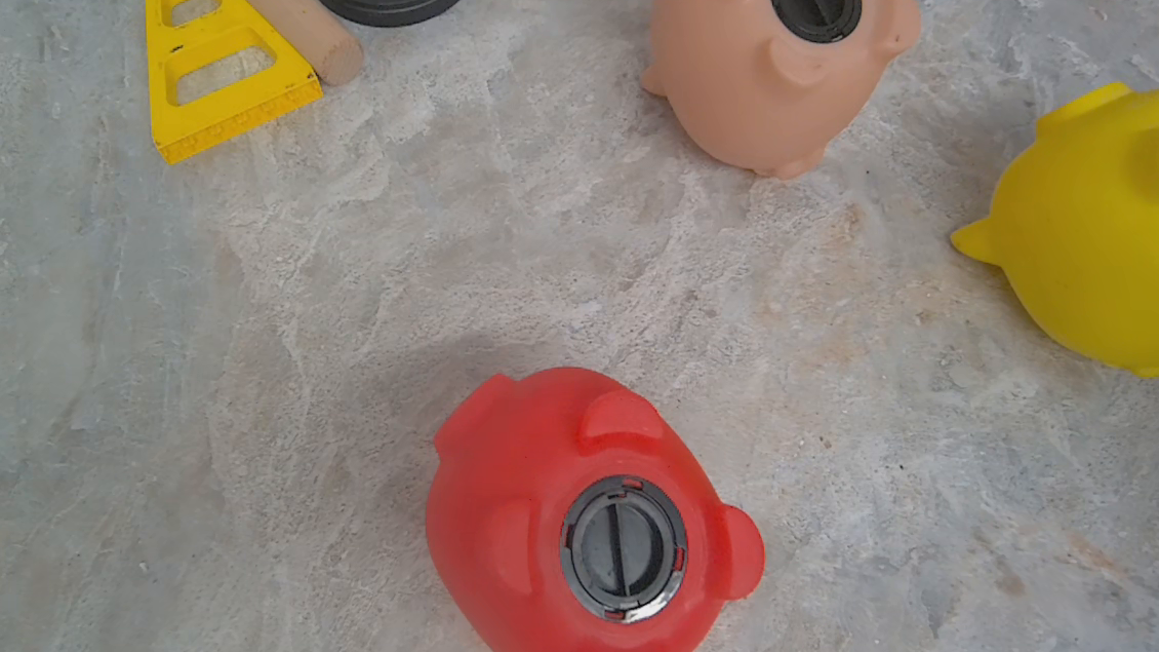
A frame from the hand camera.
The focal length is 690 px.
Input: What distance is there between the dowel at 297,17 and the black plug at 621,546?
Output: Roughly 32.4 cm
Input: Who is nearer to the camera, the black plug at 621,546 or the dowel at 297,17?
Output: The black plug
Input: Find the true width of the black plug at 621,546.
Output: Roughly 4.2 cm
